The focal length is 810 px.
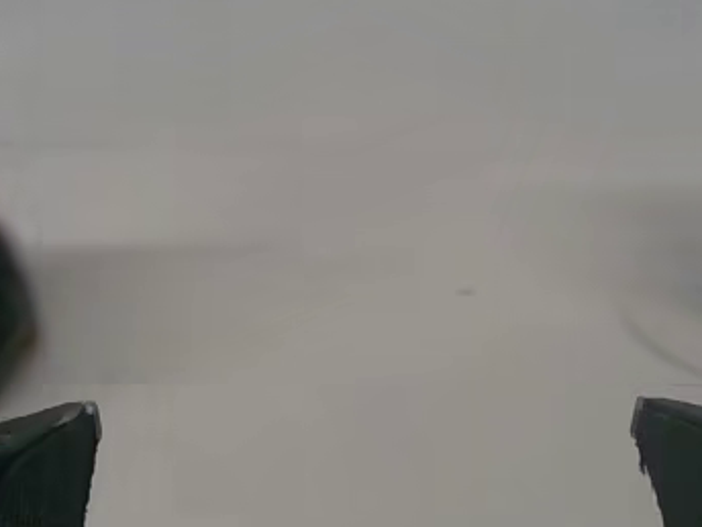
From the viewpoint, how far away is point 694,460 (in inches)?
3.50

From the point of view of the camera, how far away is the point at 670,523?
9.3 centimetres

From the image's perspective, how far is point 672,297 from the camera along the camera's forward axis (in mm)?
287

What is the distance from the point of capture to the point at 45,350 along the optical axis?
0.784 feet

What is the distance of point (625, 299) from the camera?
28.4 centimetres

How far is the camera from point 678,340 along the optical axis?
0.27 metres

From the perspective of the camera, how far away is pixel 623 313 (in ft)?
0.91

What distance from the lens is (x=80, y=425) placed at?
9.4 centimetres
